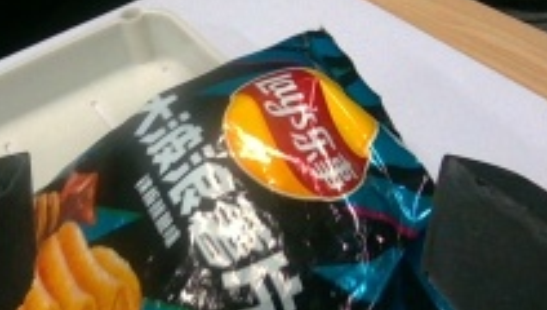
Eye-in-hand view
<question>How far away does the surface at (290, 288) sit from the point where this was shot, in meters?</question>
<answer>0.175 meters</answer>
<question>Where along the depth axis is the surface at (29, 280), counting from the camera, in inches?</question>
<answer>3.5 inches</answer>
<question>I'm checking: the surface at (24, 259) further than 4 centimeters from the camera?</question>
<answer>Yes</answer>
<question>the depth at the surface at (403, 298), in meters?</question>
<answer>0.185 meters</answer>
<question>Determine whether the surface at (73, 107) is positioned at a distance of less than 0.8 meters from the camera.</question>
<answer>Yes</answer>
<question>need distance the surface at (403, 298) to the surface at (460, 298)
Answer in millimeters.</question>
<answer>95 millimeters</answer>
